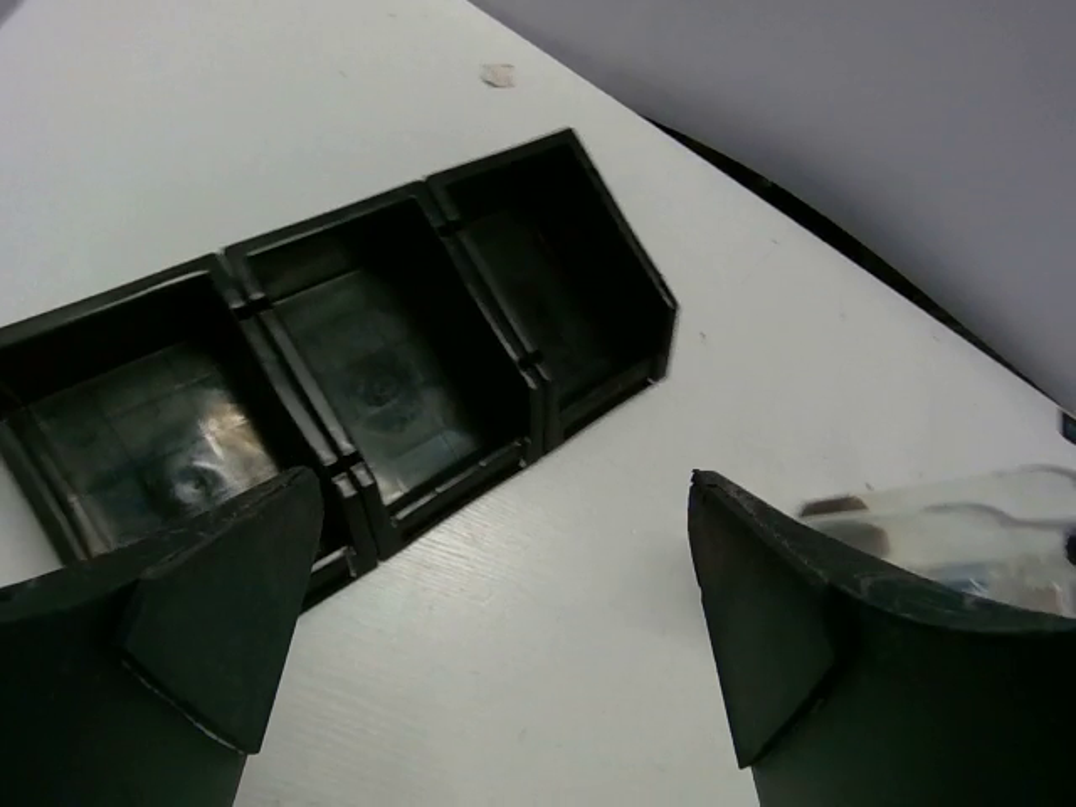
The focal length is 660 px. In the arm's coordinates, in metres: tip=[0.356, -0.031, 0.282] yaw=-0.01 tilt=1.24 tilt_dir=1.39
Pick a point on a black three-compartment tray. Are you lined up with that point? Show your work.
Black three-compartment tray: pixel (542, 384)
Spot straight below the gripper: (313, 570)
Error right in the image ~ 0.107 m
Error up in the image ~ 0.104 m
Image right, in the arm's axes = (cos(yaw), sin(yaw)) = (cos(-0.01), sin(-0.01)) = (1.000, -0.010)
Image up, in the arm's axes = (-sin(yaw), cos(yaw)) = (0.010, 1.000)
Move = error right * image right + error up * image up = 0.107 * (1.000, -0.010) + 0.104 * (0.010, 1.000) = (0.108, 0.103) m
New position = tip + move = (0.356, -0.031) + (0.108, 0.103) = (0.464, 0.072) m
Length of the move = sqrt(0.108**2 + 0.103**2) = 0.149 m
Lined up (within 0.02 m)? 0.149 >= 0.02, so no
